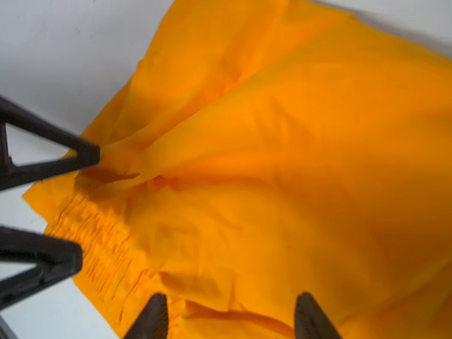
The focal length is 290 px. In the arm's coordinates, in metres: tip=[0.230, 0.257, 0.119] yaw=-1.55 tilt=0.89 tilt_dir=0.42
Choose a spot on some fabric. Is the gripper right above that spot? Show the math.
Fabric: at (319, 160)
Going straight down, the gripper lands at: (284, 284)
Gap right in the picture ≈ 0.024 m
Gap up in the picture ≈ 0.062 m
Picture right, in the arm's axes = (cos(yaw), sin(yaw)) = (cos(-1.55), sin(-1.55)) = (0.021, -1.000)
Picture up, in the arm's axes = (-sin(yaw), cos(yaw)) = (1.000, 0.021)
Move = gap right * picture right + gap up * picture up = 0.024 * (0.021, -1.000) + 0.062 * (1.000, 0.021) = (0.063, -0.023) m
Target = tip + move = (0.230, 0.257) + (0.063, -0.023) = (0.293, 0.234) m
Distance to move = sqrt(0.063^2 + (-0.023)^2) = 0.067 m
Lined up (within 0.02 m)? 0.067 >= 0.02, so no
